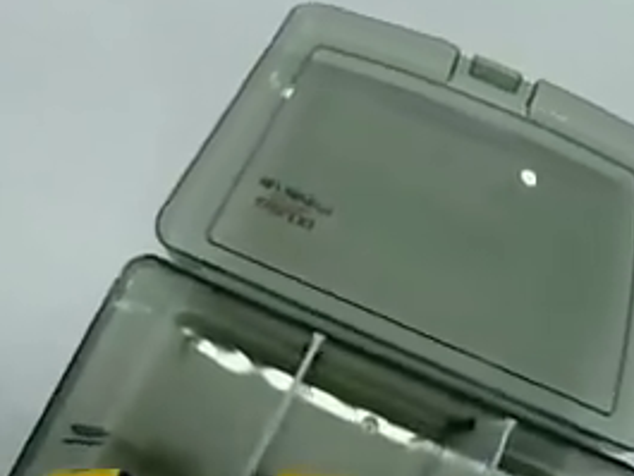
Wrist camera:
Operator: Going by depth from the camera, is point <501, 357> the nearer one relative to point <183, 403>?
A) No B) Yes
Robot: B
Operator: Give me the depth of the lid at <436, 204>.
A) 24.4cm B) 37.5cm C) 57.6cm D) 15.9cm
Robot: D
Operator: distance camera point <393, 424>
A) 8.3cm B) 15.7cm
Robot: B
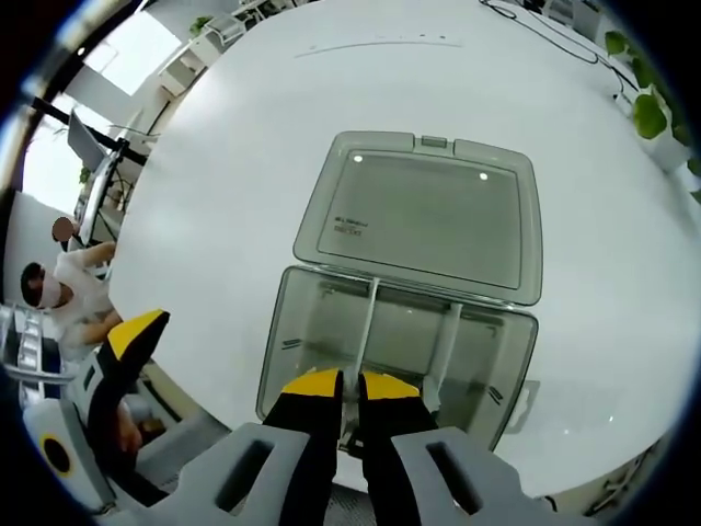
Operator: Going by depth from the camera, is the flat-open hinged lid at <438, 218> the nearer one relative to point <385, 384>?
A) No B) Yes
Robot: A
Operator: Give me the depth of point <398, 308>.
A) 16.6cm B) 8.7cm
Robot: A
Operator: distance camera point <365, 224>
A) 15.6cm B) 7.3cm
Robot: A
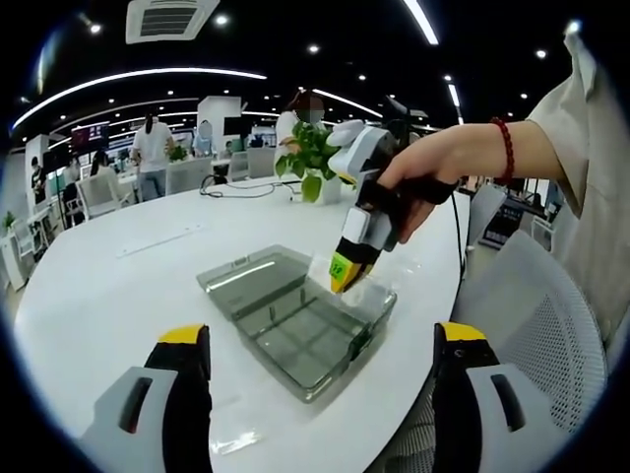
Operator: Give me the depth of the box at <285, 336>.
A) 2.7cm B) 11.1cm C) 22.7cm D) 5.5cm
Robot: C
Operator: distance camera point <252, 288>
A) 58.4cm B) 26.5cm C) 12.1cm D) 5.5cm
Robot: B
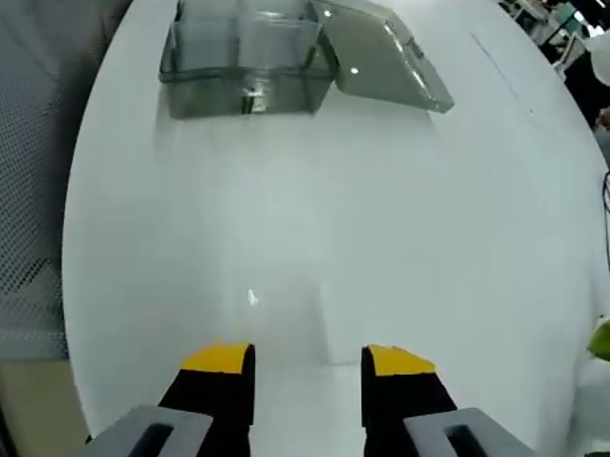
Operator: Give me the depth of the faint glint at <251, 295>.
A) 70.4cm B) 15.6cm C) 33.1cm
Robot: B
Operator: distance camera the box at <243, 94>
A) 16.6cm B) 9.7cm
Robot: A
